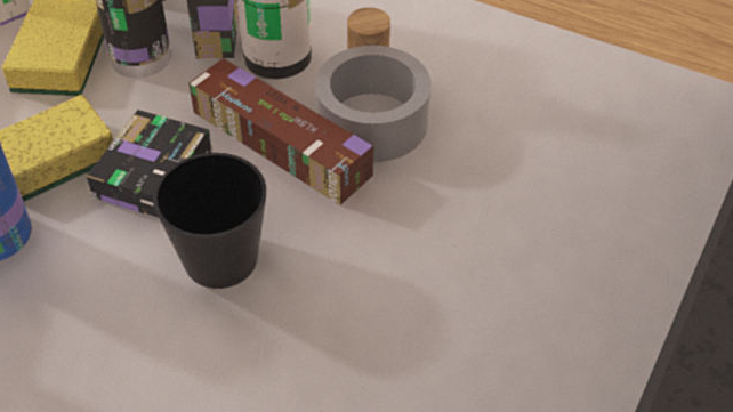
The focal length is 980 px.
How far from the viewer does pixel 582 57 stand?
956 millimetres

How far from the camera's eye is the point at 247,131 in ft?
2.809

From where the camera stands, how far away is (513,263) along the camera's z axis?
79.1cm

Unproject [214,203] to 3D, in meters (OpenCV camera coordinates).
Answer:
(-0.123, -0.002, 0.786)

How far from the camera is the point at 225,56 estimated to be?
950mm

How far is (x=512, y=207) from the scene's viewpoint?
0.830 m

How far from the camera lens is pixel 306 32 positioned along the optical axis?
2.999 feet

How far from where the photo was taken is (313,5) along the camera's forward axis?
3.307ft

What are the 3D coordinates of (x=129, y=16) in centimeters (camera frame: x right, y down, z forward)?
(-21.6, -17.3, 87.7)

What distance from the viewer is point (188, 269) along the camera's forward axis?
0.759 meters

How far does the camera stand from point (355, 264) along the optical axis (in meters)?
0.789

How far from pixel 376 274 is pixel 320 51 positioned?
27.7cm

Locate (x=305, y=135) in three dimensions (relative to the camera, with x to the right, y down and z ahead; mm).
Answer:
(-52, -60, 829)
